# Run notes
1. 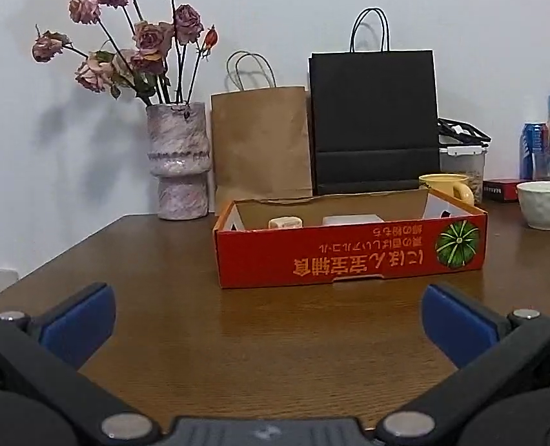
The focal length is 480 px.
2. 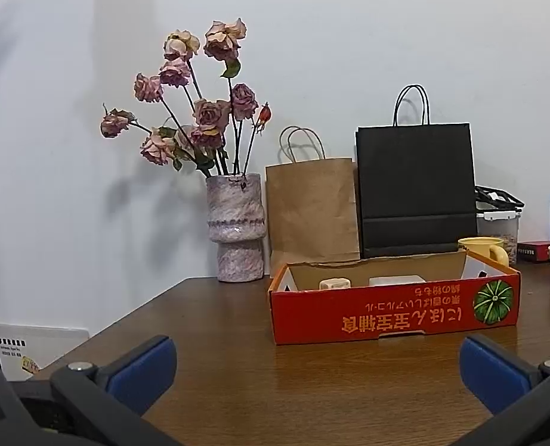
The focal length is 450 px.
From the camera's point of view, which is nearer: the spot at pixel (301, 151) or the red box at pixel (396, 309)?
red box at pixel (396, 309)
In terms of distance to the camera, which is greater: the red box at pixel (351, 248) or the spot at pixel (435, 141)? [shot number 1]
spot at pixel (435, 141)
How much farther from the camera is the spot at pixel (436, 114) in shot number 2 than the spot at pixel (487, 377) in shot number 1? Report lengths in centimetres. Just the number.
93.4
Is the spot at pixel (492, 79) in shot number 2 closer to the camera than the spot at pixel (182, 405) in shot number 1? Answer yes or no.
no
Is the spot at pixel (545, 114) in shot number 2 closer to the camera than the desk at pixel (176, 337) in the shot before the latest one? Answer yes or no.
no
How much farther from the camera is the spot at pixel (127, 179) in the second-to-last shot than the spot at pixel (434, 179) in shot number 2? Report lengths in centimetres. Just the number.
17.9
